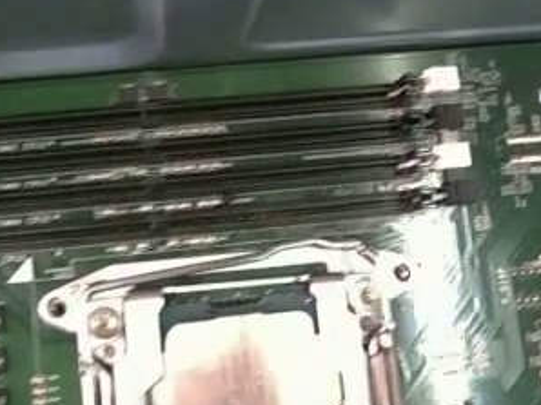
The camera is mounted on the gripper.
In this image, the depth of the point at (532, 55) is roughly 219 millimeters.
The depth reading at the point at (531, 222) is 214 millimeters.
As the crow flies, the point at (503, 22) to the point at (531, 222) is 57 millimeters.
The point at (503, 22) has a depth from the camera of 204 millimeters.
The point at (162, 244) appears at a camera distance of 196 millimeters.
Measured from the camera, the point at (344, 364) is 194 millimeters away.
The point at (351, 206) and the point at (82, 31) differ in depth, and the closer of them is the point at (82, 31).
